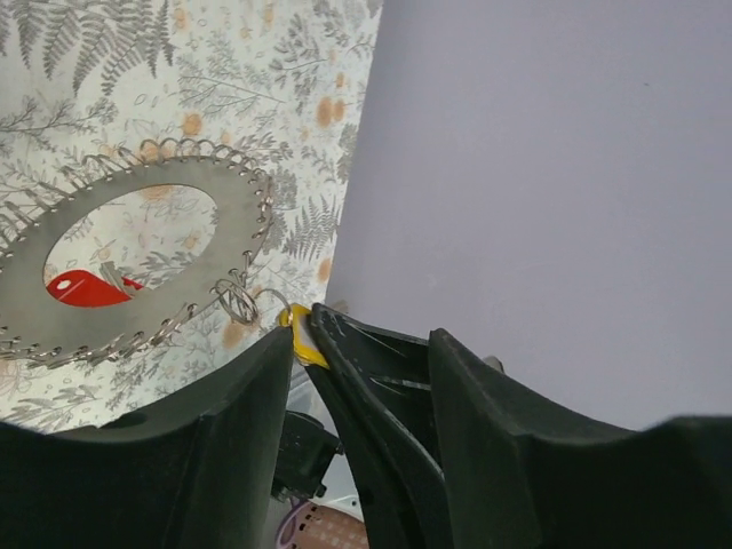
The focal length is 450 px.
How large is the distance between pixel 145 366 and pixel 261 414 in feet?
1.149

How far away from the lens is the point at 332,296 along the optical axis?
821 millimetres

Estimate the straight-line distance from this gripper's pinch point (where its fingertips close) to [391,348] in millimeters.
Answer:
60

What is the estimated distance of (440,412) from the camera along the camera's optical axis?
0.134m

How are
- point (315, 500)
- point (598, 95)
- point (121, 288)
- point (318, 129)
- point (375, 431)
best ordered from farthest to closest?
1. point (598, 95)
2. point (318, 129)
3. point (315, 500)
4. point (121, 288)
5. point (375, 431)

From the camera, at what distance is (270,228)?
53.7cm

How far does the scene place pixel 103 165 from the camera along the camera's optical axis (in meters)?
0.320

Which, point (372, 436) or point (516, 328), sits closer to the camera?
point (372, 436)

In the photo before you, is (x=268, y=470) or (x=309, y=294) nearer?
(x=268, y=470)

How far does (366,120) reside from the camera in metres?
0.751

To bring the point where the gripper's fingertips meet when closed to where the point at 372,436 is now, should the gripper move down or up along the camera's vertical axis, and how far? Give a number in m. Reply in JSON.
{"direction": "down", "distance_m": 0.044}

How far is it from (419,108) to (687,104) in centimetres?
37.4

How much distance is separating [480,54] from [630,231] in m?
0.347

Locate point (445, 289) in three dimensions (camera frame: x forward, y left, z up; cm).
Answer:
(74.5, -12.8, -1.6)

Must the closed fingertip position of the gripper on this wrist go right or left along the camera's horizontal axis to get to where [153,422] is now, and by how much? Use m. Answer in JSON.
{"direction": "left", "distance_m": 0.031}

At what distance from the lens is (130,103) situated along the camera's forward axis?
327mm

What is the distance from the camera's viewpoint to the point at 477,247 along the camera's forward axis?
71.7 centimetres

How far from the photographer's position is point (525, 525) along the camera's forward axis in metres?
0.068

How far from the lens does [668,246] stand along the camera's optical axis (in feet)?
2.045

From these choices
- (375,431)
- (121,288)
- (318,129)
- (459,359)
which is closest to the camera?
(459,359)

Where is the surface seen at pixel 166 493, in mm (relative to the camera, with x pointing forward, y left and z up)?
(61, 28, -29)

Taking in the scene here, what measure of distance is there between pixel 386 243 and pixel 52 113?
0.544 meters

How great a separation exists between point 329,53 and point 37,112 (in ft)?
1.220

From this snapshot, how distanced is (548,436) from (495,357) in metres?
0.700

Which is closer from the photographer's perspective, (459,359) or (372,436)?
(459,359)

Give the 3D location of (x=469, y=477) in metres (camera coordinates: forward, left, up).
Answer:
(0.099, -0.023, -0.044)

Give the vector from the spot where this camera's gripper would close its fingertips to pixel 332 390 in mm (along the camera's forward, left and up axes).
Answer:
(31, 11, -26)
